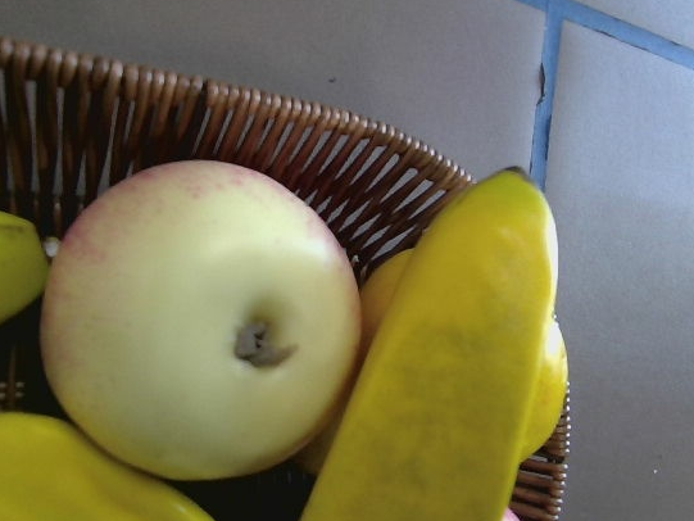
Depth estimate for the spot at pixel (164, 456), please. In cm, please. Number only.

12.9

Depth estimate for the spot at pixel (651, 451), please. In cm, please. Number only.

33.1

Depth estimate for the spot at pixel (544, 516), please. In cm, please. Number only.

23.4

Depth estimate for the spot at pixel (477, 415), please. In cm, please. Number only.

12.4

